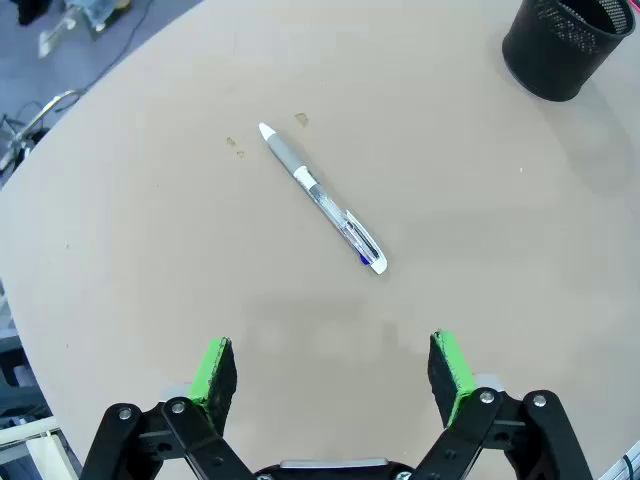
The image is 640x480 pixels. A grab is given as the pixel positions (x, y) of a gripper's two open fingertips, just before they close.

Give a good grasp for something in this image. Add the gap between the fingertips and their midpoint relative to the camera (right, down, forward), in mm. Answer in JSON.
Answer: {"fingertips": [[299, 208], [335, 179]], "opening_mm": 32, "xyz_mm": [-1, -36, 252]}

